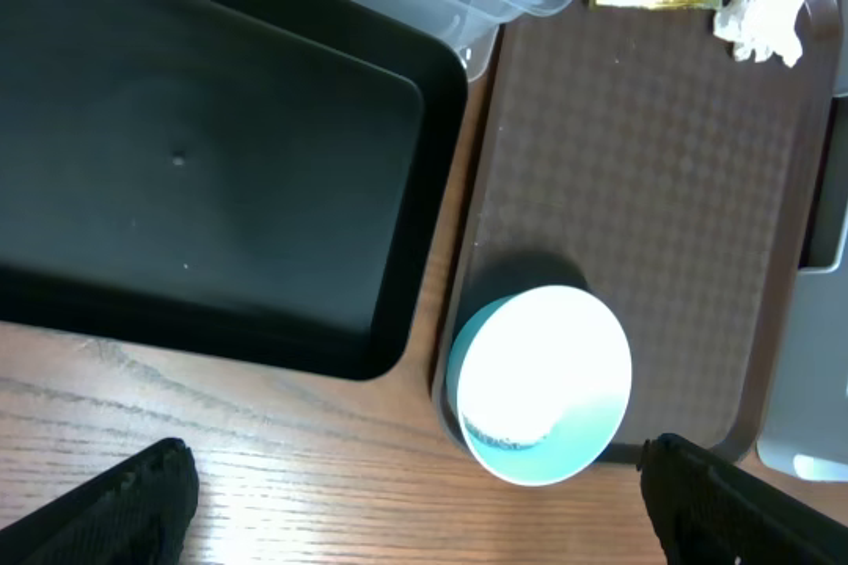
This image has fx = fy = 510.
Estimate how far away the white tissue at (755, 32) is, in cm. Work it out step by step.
Physical span ≈ 5.8 cm
Opposite edges: (715, 31), (795, 33)
Span in pixels = √((795 - 715)² + (33 - 31)²) = 80 px
Depth = focal length · physical span / span in pixels = 510 · 5.8 / 80 = 37.0 cm
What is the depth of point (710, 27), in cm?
37.8
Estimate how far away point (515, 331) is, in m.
0.324
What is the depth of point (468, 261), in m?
0.321
